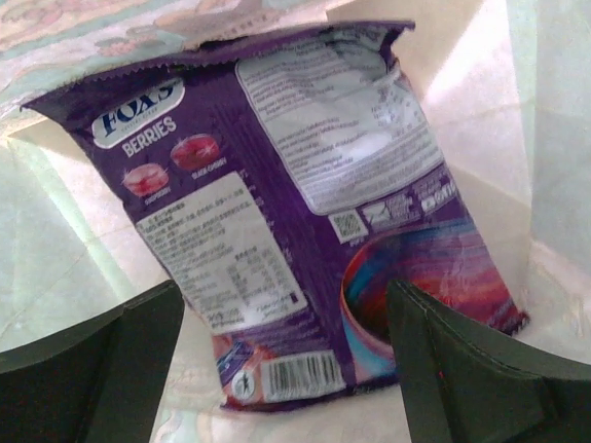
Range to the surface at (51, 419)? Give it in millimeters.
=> 70
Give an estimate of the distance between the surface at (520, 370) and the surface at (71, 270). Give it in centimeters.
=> 22.8
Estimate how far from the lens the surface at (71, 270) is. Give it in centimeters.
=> 22.4
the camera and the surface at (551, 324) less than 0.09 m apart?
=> No
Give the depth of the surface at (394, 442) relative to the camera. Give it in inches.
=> 6.6
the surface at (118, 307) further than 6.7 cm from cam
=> Yes
